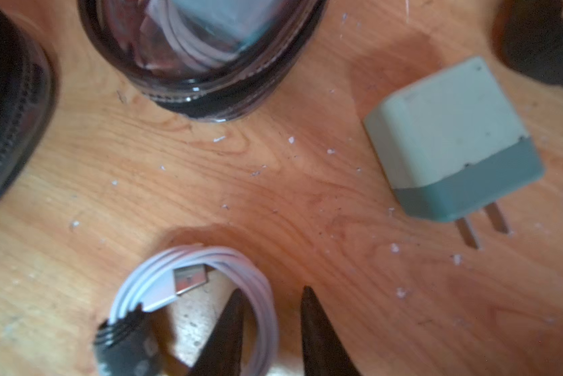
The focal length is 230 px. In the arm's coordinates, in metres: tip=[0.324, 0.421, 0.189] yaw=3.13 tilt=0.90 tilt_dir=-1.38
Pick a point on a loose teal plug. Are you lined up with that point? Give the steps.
Loose teal plug: at (447, 133)
Where the gripper would land if lowered vertically: (280, 299)
Offset right in the picture ~ 0.073 m
Offset up in the picture ~ 0.058 m
Picture right, in the arm's axes = (cos(yaw), sin(yaw)) = (cos(3.13), sin(3.13)) = (-1.000, 0.012)
Picture up, in the arm's axes = (-sin(yaw), cos(yaw)) = (-0.012, -1.000)
Move = offset right * picture right + offset up * picture up = 0.073 * (-1.000, 0.012) + 0.058 * (-0.012, -1.000) = (-0.074, -0.057) m
Target = tip + move = (0.324, 0.421) + (-0.074, -0.057) = (0.250, 0.364) m
Length of the move = sqrt((-0.074)**2 + (-0.057)**2) = 0.093 m
Lined up (within 0.02 m)? 0.093 >= 0.02, so no
